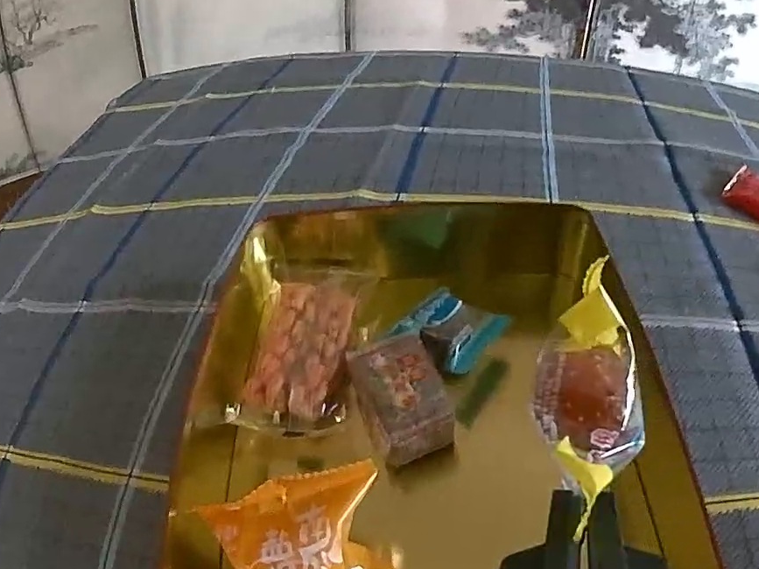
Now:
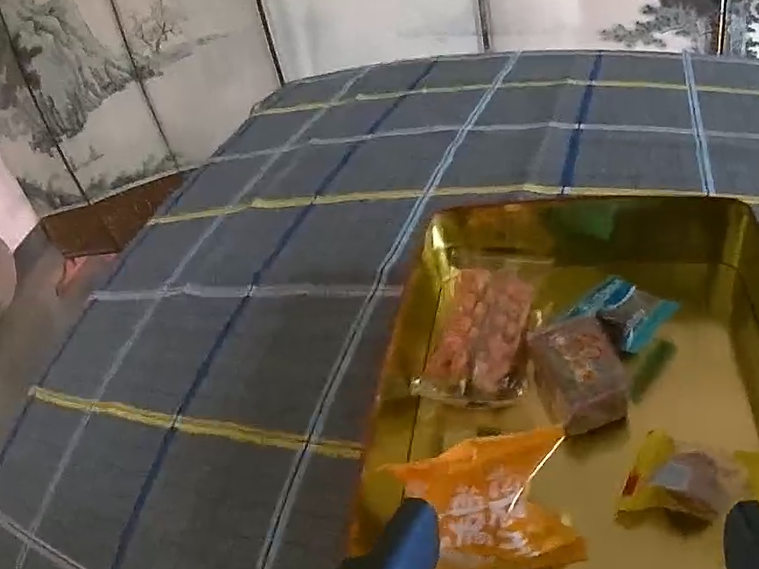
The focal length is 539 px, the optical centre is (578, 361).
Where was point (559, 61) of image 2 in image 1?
[413, 62]
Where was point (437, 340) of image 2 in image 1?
[257, 362]
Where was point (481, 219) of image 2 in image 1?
[307, 228]
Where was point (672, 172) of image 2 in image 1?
[516, 177]
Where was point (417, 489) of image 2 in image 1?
[226, 534]
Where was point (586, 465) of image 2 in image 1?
[413, 496]
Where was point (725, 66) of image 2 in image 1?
[583, 71]
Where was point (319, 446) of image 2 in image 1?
[141, 481]
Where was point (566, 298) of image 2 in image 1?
[393, 313]
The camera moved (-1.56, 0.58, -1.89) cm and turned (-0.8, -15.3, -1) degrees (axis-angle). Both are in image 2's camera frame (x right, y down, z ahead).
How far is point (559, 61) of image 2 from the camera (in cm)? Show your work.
Match in image 1: (413, 62)
Lens distortion: too large to triangulate
Estimated depth ≈ 57.5 cm
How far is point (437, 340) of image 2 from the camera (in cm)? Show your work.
Match in image 1: (257, 362)
Lens distortion: too large to triangulate
Estimated depth ≈ 26.6 cm
